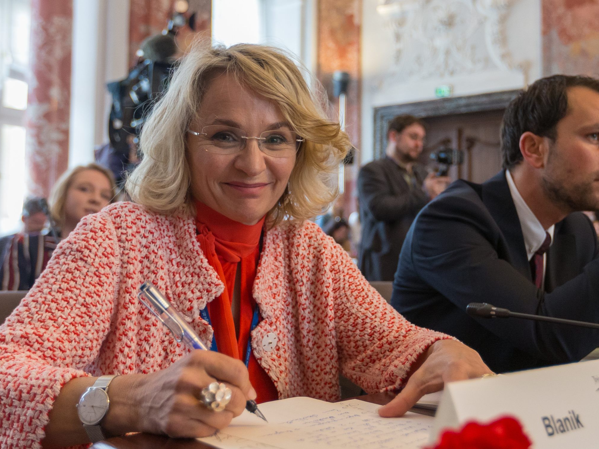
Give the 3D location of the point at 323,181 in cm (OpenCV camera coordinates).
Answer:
(5, -9, 154)

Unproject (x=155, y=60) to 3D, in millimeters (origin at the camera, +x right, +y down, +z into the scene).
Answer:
(-613, -704, 3022)

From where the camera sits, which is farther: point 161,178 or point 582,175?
point 582,175

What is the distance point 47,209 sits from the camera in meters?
4.19

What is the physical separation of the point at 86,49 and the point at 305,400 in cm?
632

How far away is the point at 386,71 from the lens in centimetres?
908

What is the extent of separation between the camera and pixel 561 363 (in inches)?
56.3

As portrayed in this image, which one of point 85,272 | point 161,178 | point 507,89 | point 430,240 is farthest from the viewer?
point 507,89

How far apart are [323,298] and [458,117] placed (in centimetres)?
763

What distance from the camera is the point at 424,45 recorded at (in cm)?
875

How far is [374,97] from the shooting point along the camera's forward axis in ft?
30.2

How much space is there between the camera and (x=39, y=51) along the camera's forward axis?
6.22 m

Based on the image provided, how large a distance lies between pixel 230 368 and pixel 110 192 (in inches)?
112

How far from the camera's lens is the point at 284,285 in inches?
53.3

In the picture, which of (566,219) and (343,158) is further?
(566,219)

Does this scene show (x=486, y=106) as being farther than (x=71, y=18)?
Yes

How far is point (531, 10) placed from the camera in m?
7.78

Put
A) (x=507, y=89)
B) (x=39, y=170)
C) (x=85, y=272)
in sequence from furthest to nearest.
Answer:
(x=507, y=89), (x=39, y=170), (x=85, y=272)

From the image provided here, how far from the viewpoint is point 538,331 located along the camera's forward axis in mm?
1348

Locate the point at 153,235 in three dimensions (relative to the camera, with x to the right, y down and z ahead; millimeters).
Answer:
(-249, 19, 1226)

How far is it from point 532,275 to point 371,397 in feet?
2.59

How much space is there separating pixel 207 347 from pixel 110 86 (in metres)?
2.80

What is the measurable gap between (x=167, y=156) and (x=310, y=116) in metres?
0.28
